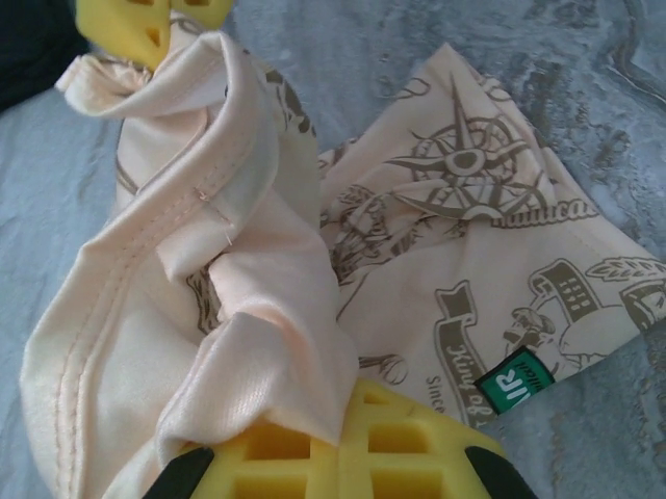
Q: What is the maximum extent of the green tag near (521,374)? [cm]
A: 3 centimeters
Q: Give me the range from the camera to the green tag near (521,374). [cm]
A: 21 centimeters
